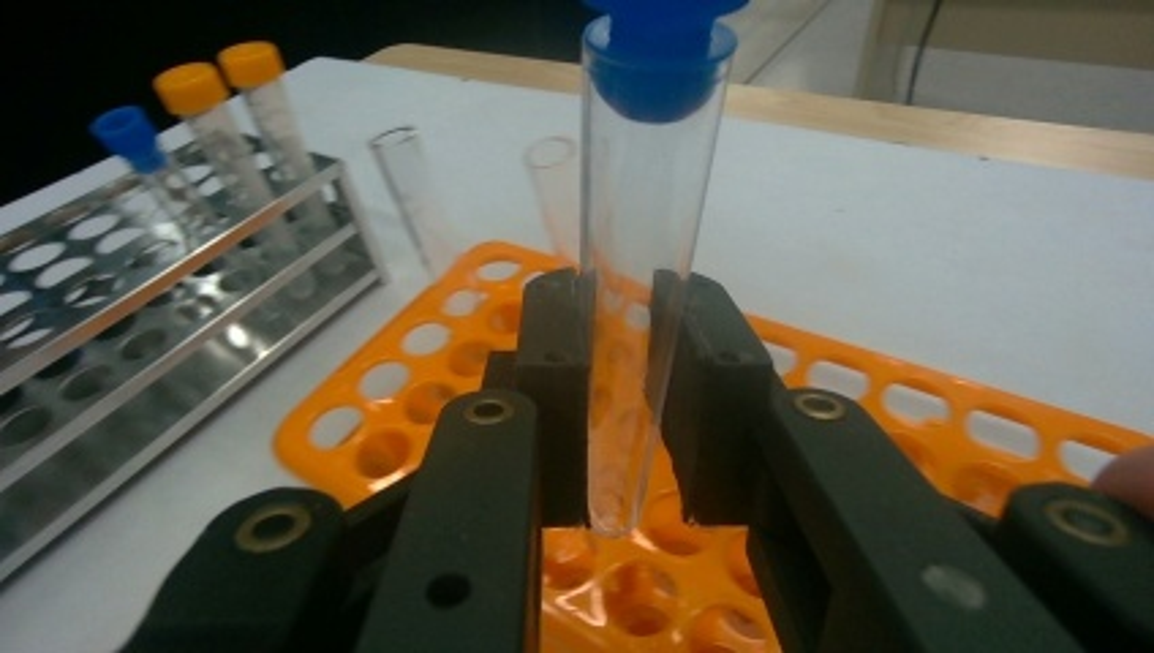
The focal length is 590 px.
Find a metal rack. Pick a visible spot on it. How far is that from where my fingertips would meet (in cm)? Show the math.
Where the fingertips would meet: at (622, 360), depth: about 11.2 cm
Metal rack: at (110, 395), depth: about 22.3 cm
Ahead = object depth - fingertip depth = 22.3 - 11.2 = 11.1 cm
Right of the fingertips: about -18.6 cm
Down from the fingertips: about 2.0 cm
Straight-line distance = sqrt(ahead^2 + right^2 + down^2) = sqrt(11.1^2 + (-18.6)^2 + 2.0^2) = 21.8 cm
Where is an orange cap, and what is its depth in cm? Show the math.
Position in the image: (189, 85)
Edges: (162, 102), (218, 74)
Size in the image = sqrt((218 - 162)^2 + (102 - 74)^2) = 63 px
Physical size: about 2.2 cm
Depth = focal length * physical size / size in the image = 590 * 2.2 / 63 = 20.6 cm
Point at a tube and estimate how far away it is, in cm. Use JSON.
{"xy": [660, 66], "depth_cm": 5.3}
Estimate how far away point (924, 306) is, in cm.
26.8
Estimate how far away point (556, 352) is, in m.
0.081
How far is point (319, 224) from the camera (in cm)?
28.5
